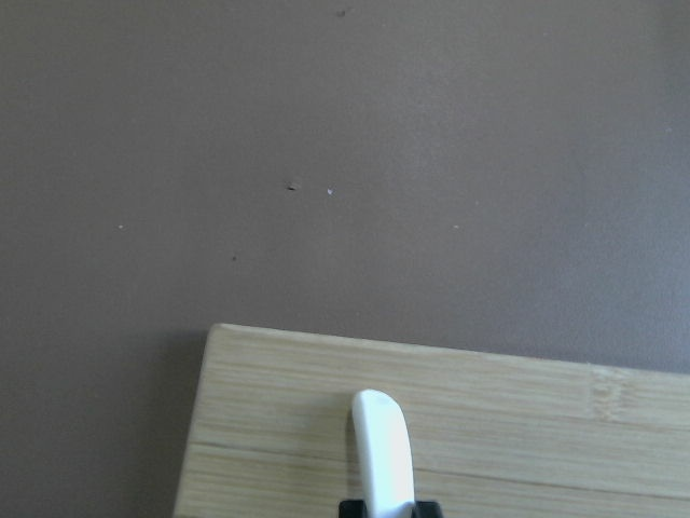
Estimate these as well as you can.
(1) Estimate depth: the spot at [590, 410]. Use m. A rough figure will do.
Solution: 0.17
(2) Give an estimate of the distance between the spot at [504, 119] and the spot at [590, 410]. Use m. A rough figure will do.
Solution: 0.13
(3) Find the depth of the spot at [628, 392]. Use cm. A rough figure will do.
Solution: 18
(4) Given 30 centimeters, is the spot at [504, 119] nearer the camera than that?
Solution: yes
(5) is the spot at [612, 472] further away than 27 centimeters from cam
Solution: no
